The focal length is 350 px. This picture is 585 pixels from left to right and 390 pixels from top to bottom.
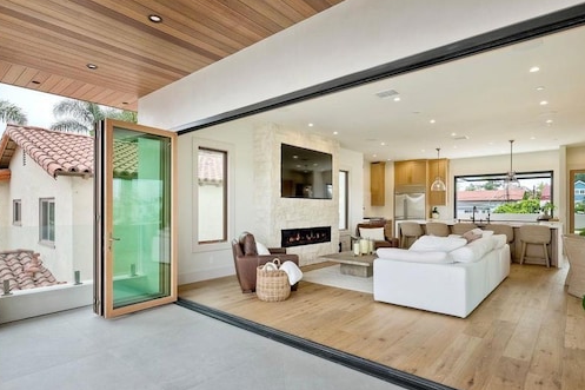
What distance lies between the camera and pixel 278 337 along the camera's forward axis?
3.23m

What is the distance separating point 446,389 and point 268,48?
3.22 meters

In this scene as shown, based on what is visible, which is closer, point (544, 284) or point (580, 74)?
point (580, 74)

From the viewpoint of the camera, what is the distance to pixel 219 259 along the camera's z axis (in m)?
6.06

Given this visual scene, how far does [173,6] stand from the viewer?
290cm

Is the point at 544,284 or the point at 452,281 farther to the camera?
the point at 544,284

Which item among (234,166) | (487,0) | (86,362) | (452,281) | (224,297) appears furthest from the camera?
(234,166)

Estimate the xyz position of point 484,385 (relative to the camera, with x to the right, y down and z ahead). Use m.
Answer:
(1.33, 1.33, 2.37)

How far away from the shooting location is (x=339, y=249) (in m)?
8.57

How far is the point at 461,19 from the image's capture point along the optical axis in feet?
7.26

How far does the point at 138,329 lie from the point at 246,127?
13.7ft

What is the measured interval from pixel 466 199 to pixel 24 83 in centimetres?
1081

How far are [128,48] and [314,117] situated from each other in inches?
130

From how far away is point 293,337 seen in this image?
3.18 metres

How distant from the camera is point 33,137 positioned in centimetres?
544

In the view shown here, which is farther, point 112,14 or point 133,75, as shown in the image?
point 133,75

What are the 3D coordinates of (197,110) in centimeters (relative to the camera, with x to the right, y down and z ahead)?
(-117, -103, 425)

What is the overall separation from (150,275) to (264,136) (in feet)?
10.9

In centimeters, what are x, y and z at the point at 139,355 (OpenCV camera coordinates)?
(-131, 137, 286)

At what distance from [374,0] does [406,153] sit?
761 centimetres

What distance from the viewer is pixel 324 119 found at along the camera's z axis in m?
6.31

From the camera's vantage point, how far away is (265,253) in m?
5.29

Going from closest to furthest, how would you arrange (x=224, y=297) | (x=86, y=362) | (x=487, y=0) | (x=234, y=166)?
1. (x=487, y=0)
2. (x=86, y=362)
3. (x=224, y=297)
4. (x=234, y=166)
